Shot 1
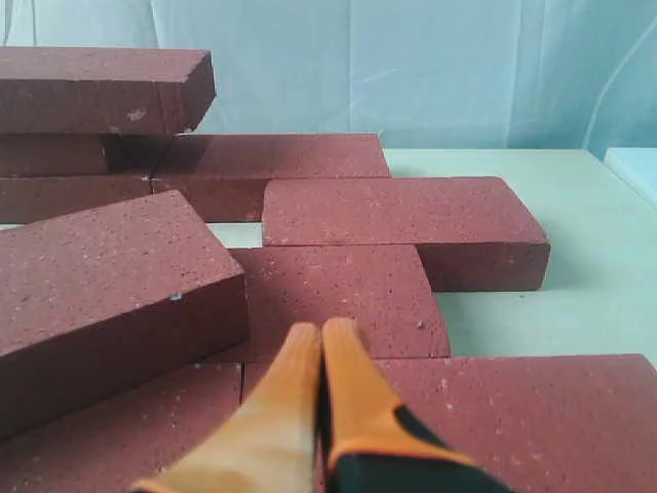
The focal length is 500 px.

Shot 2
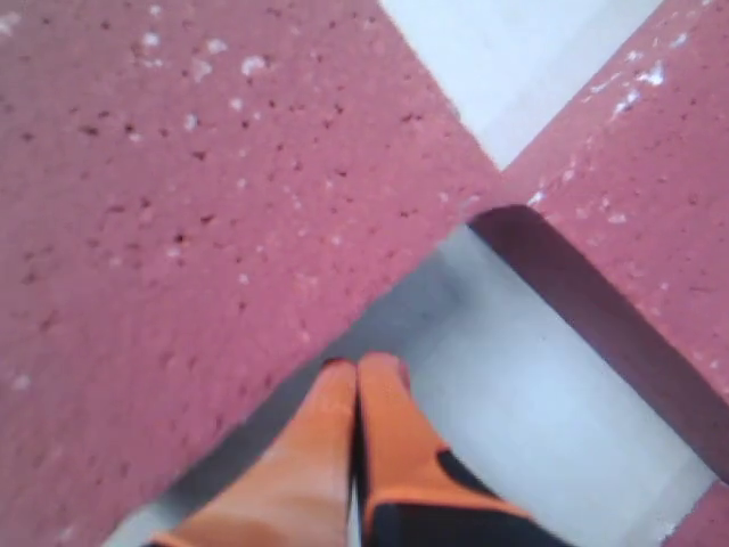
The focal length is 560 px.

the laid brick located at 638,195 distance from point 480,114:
2.4 inches
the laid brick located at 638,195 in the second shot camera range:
5.3 inches
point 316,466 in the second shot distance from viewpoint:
3.0 inches
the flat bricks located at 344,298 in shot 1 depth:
13.5 inches
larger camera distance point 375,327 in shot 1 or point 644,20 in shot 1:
point 644,20 in shot 1
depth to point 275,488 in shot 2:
2.7 inches
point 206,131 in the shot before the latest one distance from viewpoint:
27.2 inches
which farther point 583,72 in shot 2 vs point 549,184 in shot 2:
point 583,72 in shot 2
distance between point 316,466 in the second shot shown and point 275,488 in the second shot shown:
0.3 inches
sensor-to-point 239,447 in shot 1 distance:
2.7 inches
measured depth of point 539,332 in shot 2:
7.1 inches
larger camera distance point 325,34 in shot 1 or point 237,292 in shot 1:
point 325,34 in shot 1
